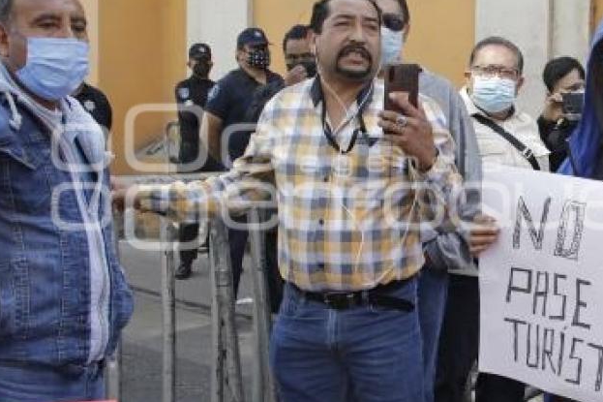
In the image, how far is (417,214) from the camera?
10.5 feet

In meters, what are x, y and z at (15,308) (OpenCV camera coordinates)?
(-0.76, 0.29, 2.62)

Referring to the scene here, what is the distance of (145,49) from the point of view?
13090 mm

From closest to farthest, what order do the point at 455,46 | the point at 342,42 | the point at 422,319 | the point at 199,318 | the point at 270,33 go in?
1. the point at 342,42
2. the point at 422,319
3. the point at 199,318
4. the point at 455,46
5. the point at 270,33

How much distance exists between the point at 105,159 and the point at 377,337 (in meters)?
1.05

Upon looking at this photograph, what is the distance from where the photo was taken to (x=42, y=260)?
265 centimetres

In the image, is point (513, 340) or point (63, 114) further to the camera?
point (513, 340)

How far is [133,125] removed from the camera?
1298 centimetres

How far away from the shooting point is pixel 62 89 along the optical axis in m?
2.81

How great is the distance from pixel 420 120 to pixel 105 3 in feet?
34.2

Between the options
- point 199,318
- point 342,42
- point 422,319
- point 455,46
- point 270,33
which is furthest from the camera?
point 270,33

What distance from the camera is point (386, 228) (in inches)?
124

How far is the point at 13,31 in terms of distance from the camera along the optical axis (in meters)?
2.77

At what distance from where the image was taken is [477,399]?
429cm

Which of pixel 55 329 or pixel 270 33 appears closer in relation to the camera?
pixel 55 329

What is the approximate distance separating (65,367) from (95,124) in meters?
0.77

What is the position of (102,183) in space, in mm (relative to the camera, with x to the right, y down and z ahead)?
(-616, -54, 3003)

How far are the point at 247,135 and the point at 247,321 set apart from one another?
1.36 meters

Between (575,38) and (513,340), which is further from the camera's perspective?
(575,38)

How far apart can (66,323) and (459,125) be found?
1871 millimetres

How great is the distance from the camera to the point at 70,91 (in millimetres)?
2849

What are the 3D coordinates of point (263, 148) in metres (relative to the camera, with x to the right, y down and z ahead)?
(-0.13, -0.18, 3.38)

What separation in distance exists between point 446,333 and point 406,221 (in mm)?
1258
